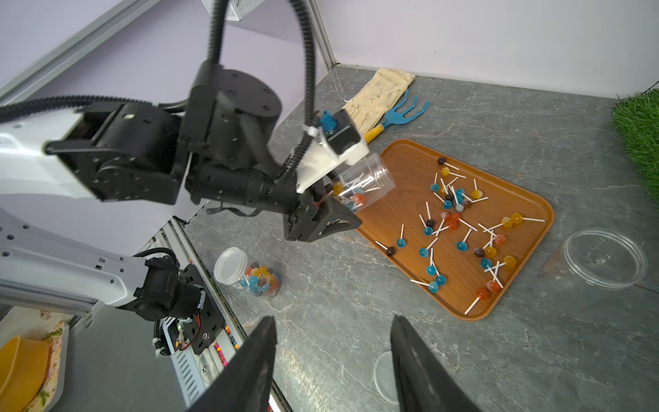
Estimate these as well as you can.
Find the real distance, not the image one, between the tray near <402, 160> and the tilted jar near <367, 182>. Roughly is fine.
26 centimetres
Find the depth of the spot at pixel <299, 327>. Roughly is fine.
40 centimetres
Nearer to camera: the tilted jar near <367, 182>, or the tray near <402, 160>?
the tilted jar
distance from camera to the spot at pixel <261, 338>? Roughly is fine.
8 centimetres
